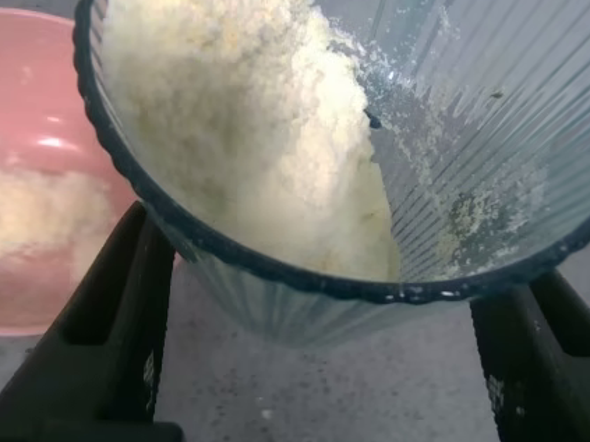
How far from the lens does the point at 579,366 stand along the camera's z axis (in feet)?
0.251

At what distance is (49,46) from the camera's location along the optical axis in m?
0.216

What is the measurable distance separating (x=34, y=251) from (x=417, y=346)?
25.3cm

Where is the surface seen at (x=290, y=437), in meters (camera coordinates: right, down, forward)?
(-0.002, 0.125, 0.259)

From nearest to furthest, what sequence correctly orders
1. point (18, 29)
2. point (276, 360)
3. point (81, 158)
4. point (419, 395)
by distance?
point (18, 29)
point (81, 158)
point (276, 360)
point (419, 395)

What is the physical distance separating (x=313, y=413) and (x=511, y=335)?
205mm

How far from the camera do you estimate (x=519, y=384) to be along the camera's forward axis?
0.087 m

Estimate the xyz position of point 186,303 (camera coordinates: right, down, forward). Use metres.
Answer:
(-0.063, 0.048, 0.261)

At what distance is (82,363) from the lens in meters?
0.071

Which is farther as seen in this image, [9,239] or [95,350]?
[9,239]

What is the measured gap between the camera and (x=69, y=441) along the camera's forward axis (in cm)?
5.9

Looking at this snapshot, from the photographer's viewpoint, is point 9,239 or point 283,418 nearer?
point 9,239

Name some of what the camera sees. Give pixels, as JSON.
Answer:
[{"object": "cup", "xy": [519, 127]}]

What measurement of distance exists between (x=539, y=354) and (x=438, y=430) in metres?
0.260

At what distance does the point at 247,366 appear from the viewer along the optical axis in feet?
0.863

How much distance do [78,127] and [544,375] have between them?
247 millimetres

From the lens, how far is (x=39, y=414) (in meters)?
0.064

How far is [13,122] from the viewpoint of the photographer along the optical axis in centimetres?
23.4
